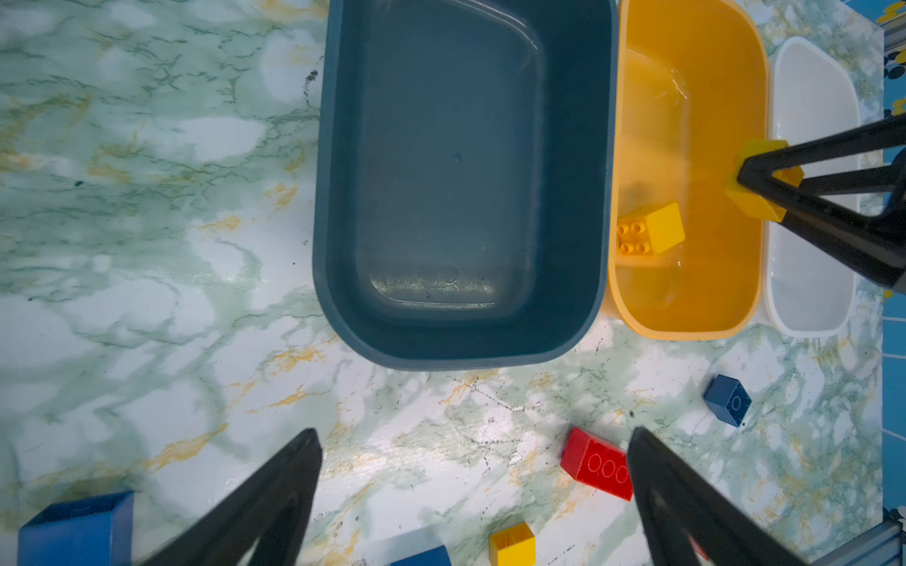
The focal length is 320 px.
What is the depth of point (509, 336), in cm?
20.5
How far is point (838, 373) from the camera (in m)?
0.430
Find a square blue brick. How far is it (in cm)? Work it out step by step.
Pixel: (728, 399)
Edges: (717, 417), (737, 380)
Span in pixels = √((737 − 717)² + (417 − 380)²) = 42 px
Actual span ≈ 4.1 cm
Distance = focal length × actual span ÷ span in pixels = 320 × 4.1 ÷ 42 = 31.2 cm
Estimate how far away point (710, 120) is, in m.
0.297
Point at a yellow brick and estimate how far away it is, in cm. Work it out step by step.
Pixel: (514, 541)
Edges: (490, 544), (535, 544)
Span in pixels = 535 − 490 = 45 px
Actual span ≈ 3.4 cm
Distance = focal length × actual span ÷ span in pixels = 320 × 3.4 ÷ 45 = 24.2 cm
